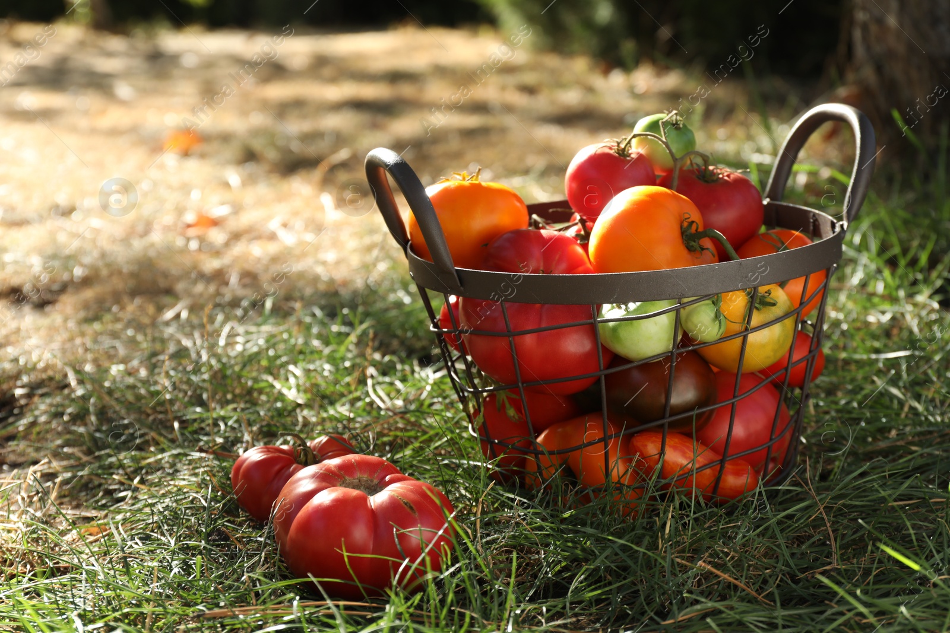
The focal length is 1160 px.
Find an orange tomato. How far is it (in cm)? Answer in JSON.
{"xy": [470, 218], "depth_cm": 72.4}
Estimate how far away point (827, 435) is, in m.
0.820
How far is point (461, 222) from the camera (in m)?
0.724
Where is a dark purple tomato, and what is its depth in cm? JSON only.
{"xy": [653, 390], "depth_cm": 68.8}
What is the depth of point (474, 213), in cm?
72.4
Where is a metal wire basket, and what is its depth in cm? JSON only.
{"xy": [639, 289], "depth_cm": 64.1}
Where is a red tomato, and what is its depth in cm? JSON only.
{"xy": [361, 527], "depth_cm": 63.8}
